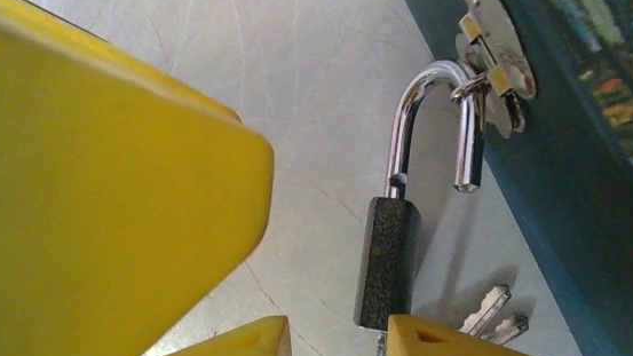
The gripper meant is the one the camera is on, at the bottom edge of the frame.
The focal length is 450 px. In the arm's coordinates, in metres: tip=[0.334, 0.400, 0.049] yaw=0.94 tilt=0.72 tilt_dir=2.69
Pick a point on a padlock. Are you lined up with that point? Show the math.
Padlock: pixel (385, 262)
Going straight down, the gripper lands at: (357, 327)
Gap right in the image ≈ 0.010 m
Gap up in the image ≈ 0.016 m
Image right, in the arm's axes = (cos(yaw), sin(yaw)) = (cos(0.94), sin(0.94)) = (0.590, 0.808)
Image up, in the arm's axes = (-sin(yaw), cos(yaw)) = (-0.808, 0.590)
Move = gap right · image right + gap up · image up = 0.010 · (0.590, 0.808) + 0.016 · (-0.808, 0.590) = (-0.007, 0.018) m
Target = tip + move = (0.334, 0.400) + (-0.007, 0.018) = (0.327, 0.418) m
Distance to move = √((-0.007)² + 0.018²) = 0.019 m
Lined up (within 0.02 m)? 0.019 < 0.02, so yes
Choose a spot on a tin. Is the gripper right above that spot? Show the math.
Tin: pixel (611, 68)
Going straight down, the gripper lands at: (357, 327)
Gap right in the image ≈ 0.040 m
Gap up in the image ≈ 0.035 m
Image right, in the arm's axes = (cos(yaw), sin(yaw)) = (cos(0.94), sin(0.94)) = (0.590, 0.808)
Image up, in the arm's axes = (-sin(yaw), cos(yaw)) = (-0.808, 0.590)
Move = gap right · image right + gap up · image up = 0.040 · (0.590, 0.808) + 0.035 · (-0.808, 0.590) = (-0.005, 0.053) m
Target = tip + move = (0.334, 0.400) + (-0.005, 0.053) = (0.329, 0.453) m
Distance to move = √((-0.005)² + 0.053²) = 0.053 m
Lined up (within 0.02 m)? 0.053 ≥ 0.02, so no
